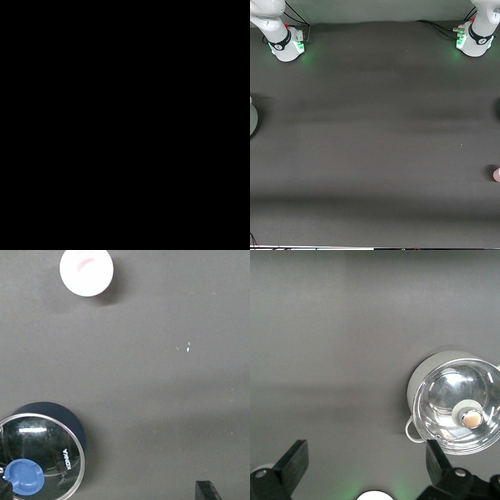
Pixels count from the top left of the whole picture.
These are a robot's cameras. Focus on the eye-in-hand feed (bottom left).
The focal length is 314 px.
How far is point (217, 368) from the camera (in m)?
0.563
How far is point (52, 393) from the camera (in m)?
0.572
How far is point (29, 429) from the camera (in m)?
0.483
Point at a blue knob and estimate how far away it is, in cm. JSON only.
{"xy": [26, 476], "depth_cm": 46.4}
